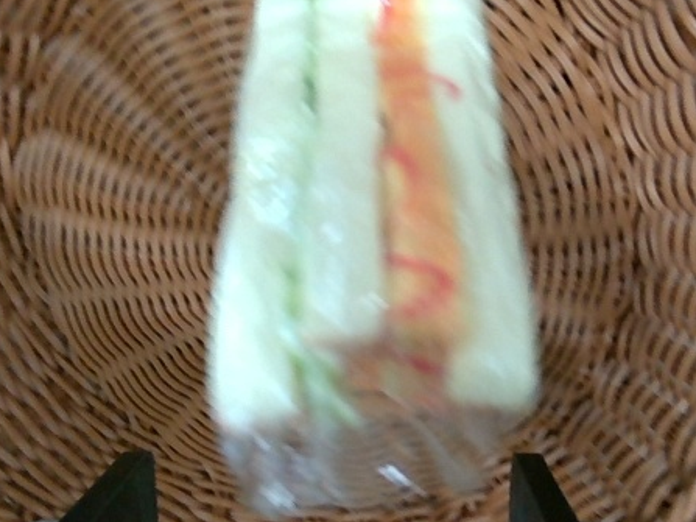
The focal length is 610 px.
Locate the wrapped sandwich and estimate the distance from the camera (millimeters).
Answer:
(371, 198), 118 millimeters

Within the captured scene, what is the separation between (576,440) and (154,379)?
0.160m

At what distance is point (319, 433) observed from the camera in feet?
0.391

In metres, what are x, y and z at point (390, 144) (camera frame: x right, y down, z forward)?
(0.009, -0.023, 0.121)

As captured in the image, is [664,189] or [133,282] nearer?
[664,189]

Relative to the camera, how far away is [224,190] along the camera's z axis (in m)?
0.212

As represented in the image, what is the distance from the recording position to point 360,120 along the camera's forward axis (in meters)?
0.123

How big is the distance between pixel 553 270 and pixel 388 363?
0.102 metres

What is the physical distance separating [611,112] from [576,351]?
0.261 feet

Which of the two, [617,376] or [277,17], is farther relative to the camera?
[617,376]

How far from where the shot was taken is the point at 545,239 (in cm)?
19.3

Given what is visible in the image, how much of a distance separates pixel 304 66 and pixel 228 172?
0.286ft

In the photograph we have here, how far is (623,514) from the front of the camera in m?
0.184

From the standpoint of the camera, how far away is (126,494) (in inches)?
5.29

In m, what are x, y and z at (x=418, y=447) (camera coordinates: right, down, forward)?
(0.015, 0.040, 0.129)

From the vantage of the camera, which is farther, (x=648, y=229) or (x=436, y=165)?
(x=648, y=229)

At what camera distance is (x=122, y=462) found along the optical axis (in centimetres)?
14.2

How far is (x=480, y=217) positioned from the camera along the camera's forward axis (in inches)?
4.71
